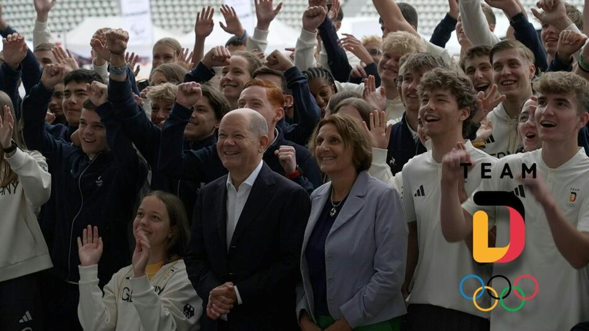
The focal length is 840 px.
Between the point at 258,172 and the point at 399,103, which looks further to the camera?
the point at 399,103

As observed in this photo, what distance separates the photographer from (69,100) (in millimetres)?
5211

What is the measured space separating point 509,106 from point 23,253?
269 centimetres

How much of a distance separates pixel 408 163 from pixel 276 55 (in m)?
1.49

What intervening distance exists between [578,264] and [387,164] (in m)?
1.29

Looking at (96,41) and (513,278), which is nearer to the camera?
(513,278)

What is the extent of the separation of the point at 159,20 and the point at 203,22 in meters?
17.0

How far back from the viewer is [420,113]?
3508 millimetres

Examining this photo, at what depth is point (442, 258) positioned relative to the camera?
3330 millimetres

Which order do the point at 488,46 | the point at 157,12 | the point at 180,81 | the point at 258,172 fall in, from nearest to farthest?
1. the point at 258,172
2. the point at 488,46
3. the point at 180,81
4. the point at 157,12

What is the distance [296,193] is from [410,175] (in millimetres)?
505

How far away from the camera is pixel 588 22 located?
14.7ft

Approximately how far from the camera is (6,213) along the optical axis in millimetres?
4566

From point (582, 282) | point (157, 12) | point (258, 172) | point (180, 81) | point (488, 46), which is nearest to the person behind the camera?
point (582, 282)

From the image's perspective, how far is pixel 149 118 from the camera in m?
4.94

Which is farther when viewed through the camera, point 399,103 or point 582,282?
point 399,103

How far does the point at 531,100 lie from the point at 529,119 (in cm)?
11

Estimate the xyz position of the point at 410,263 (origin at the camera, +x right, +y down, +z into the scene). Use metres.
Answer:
(0.49, 0.41, 3.53)

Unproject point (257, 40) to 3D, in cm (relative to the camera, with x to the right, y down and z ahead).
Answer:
(-27, -90, 609)

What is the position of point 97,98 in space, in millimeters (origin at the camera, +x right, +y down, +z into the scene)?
(-1053, -357, 4504)

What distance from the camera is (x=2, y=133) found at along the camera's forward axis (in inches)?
174

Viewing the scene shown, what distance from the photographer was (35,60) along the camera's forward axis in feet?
18.3

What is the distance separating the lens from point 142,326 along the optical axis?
154 inches
